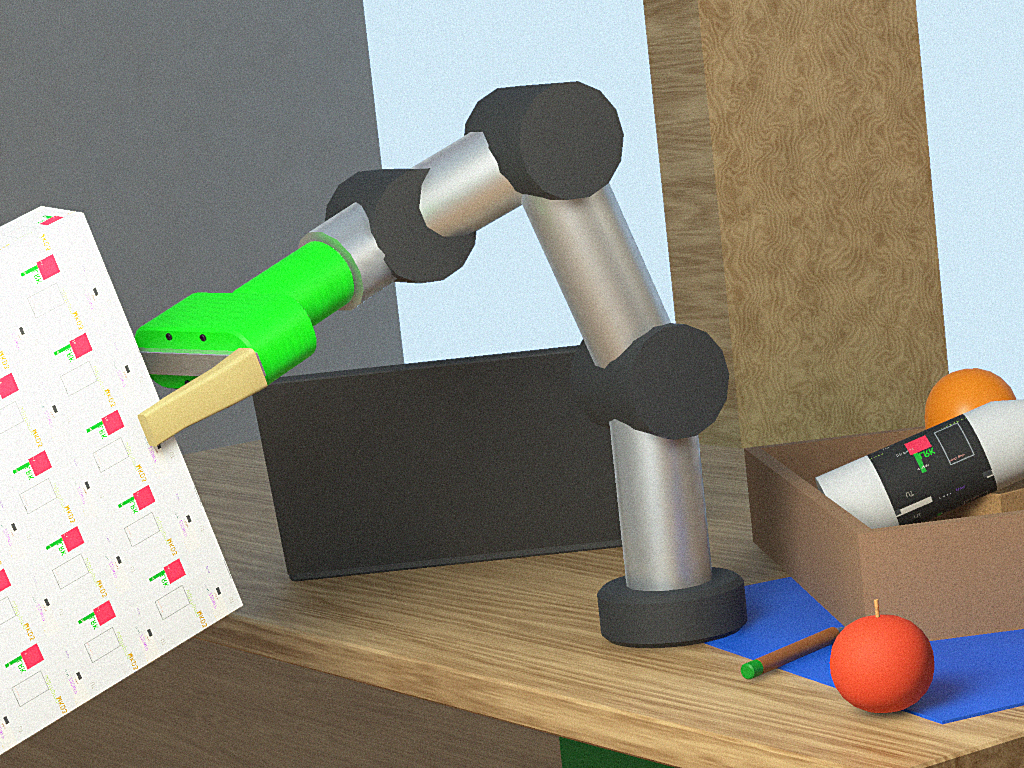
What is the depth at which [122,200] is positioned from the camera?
6.38 meters

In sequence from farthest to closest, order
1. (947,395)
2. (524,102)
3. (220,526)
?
(220,526)
(947,395)
(524,102)

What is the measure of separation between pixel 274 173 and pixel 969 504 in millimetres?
5085

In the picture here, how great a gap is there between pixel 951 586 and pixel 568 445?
1.482ft

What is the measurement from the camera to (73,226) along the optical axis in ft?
5.14

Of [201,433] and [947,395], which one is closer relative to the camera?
[947,395]

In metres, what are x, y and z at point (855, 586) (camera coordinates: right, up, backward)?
(0.222, -0.131, -1.741)

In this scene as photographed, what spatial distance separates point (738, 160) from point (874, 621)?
5.368 feet

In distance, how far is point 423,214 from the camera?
1.77 m

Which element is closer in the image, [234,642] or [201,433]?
[234,642]

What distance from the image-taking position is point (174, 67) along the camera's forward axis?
6.57 meters

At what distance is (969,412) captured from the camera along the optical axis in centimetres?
193.0

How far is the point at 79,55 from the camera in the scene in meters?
6.26

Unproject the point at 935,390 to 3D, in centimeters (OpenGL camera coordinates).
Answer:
(31.9, -0.5, -202.7)

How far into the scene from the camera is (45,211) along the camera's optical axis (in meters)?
1.60

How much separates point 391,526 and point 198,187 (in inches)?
180.40

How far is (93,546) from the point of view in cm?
160.1
